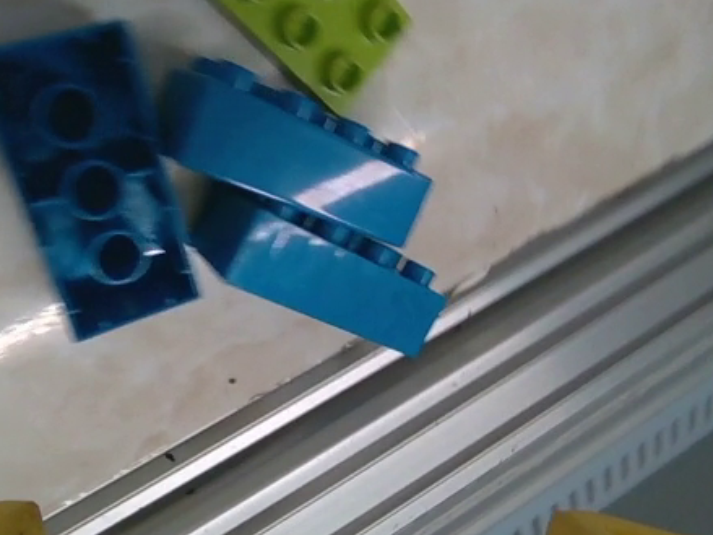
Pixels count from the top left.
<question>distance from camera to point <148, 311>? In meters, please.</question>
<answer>0.146m</answer>
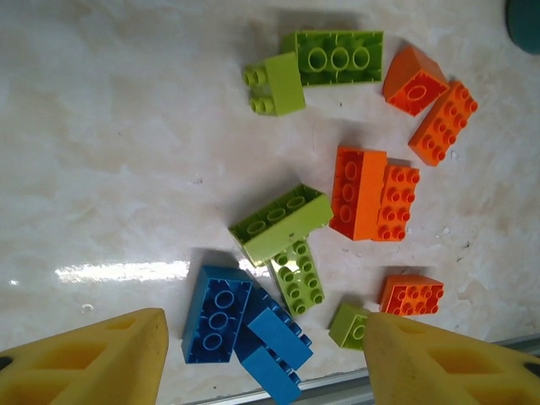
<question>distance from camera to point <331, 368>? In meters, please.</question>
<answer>0.306m</answer>
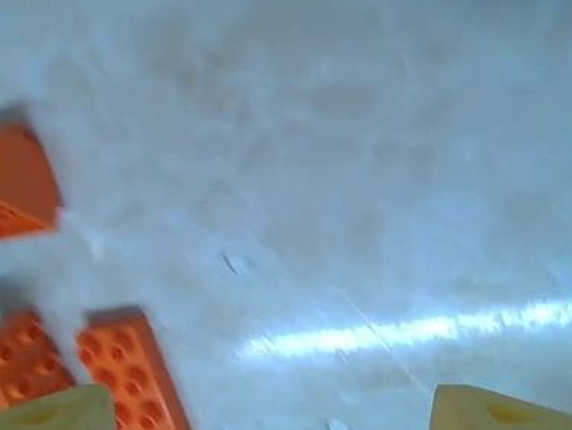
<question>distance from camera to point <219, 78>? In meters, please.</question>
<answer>0.193m</answer>
